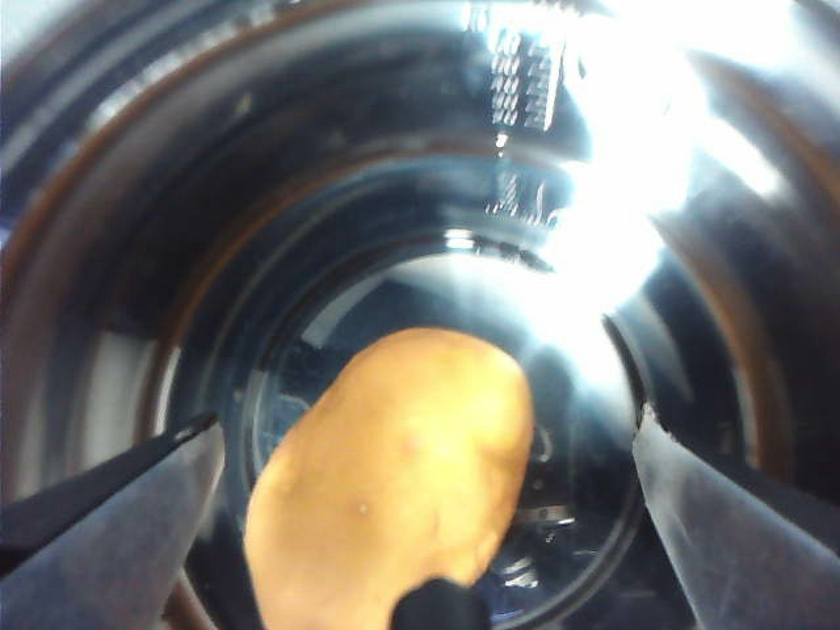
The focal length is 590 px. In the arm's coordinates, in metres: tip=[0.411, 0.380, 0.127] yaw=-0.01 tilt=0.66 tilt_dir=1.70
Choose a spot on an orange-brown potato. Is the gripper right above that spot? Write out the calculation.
Orange-brown potato: pixel (407, 445)
Where the gripper would land: (430, 427)
Error right in the picture ≈ -0.005 m
Error up in the picture ≈ -0.004 m
Picture right, in the arm's axes = (cos(yaw), sin(yaw)) = (cos(-0.01), sin(-0.01)) = (1.000, -0.010)
Picture up, in the arm's axes = (-sin(yaw), cos(yaw)) = (0.010, 1.000)
Move = error right * picture right + error up * picture up = -0.005 * (1.000, -0.010) + (-0.004) * (0.010, 1.000) = (-0.005, -0.004) m
Target = tip + move = (0.411, 0.380) + (-0.005, -0.004) = (0.406, 0.376) m
Distance to move = sqrt((-0.005)^2 + (-0.004)^2) = 0.006 m
Lined up (within 0.02 m)? 0.006 < 0.02, so yes
